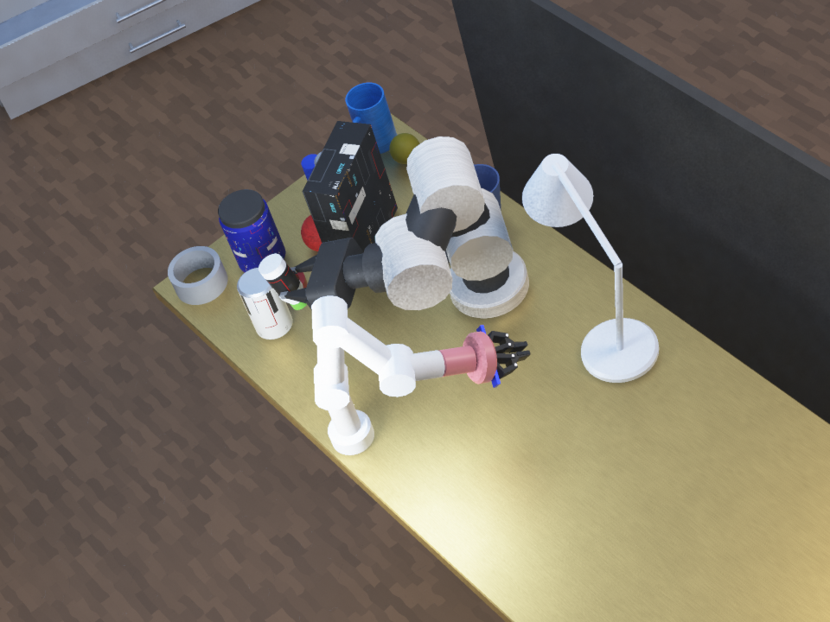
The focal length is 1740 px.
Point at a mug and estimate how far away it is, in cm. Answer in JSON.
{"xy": [372, 111], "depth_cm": 314.3}
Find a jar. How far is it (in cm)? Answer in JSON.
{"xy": [249, 228], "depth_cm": 299.7}
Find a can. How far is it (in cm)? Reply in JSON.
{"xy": [264, 306], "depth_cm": 292.0}
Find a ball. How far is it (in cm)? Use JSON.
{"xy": [403, 147], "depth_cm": 314.9}
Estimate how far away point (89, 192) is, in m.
4.364
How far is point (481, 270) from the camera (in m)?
2.840
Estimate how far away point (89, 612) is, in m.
3.568
